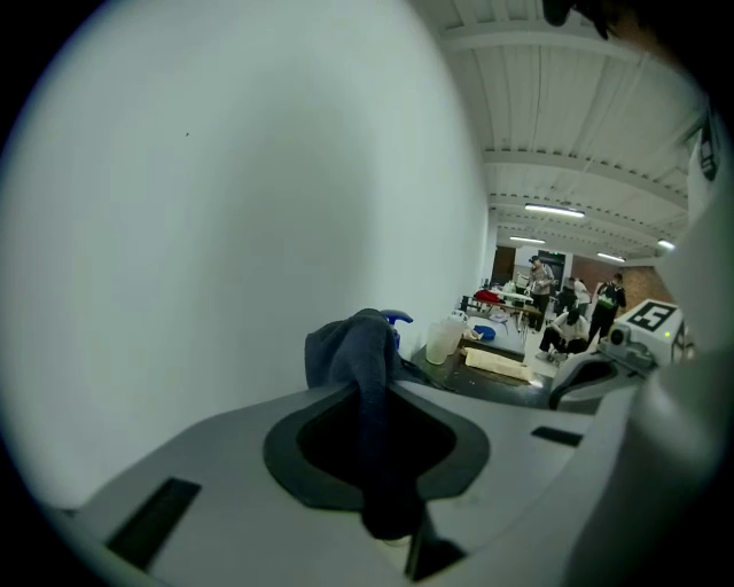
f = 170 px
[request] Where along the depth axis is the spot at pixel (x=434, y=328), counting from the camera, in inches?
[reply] The spot at pixel (x=434, y=328) lies at roughly 18.7 in from the camera.
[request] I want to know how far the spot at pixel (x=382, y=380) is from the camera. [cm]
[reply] The depth of the spot at pixel (x=382, y=380) is 9.7 cm.
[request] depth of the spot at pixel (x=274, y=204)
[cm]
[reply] In this image, the depth of the spot at pixel (x=274, y=204) is roughly 15.8 cm.
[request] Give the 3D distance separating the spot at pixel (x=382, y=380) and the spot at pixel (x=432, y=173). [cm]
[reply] Between the spot at pixel (x=382, y=380) and the spot at pixel (x=432, y=173), the distance is 61.0 cm.
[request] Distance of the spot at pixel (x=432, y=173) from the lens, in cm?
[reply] The spot at pixel (x=432, y=173) is at a depth of 47.1 cm.
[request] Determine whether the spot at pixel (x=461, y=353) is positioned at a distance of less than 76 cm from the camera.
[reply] Yes.
